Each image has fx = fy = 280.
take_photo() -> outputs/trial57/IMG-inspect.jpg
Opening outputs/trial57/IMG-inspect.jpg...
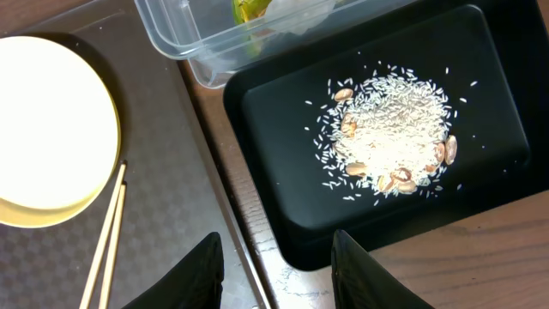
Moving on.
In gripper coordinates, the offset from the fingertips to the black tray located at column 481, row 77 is eight inches to the right, one inch up and eight inches forward.
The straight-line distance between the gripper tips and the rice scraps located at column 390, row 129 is eight inches.
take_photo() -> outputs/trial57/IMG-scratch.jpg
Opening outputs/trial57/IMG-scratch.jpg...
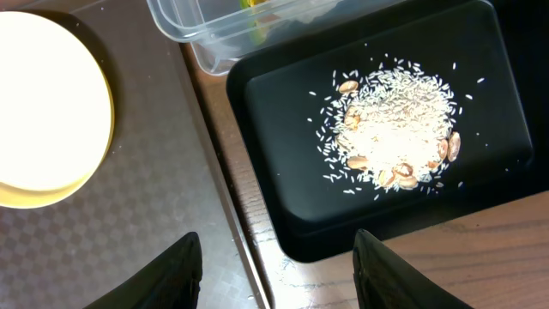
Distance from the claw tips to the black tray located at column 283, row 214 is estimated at seven inches.
